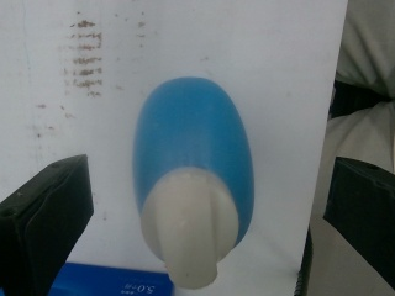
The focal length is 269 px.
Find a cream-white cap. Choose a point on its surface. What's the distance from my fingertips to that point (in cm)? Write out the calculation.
Where the fingertips would meet: at (204, 165), depth: about 11.4 cm
Cream-white cap: at (192, 185), depth: about 8.8 cm
Forward = object depth - fingertip depth = 8.8 - 11.4 = -2.6 cm
Right of the fingertips: about -0.6 cm
Down from the fingertips: about 0.5 cm
Distance = sqrt(forward^2 + right^2 + down^2) = sqrt((-2.6)^2 + (-0.6)^2 + 0.5^2) = 2.7 cm
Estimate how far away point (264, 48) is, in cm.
24.7
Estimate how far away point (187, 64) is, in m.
0.256
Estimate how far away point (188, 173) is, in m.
0.092
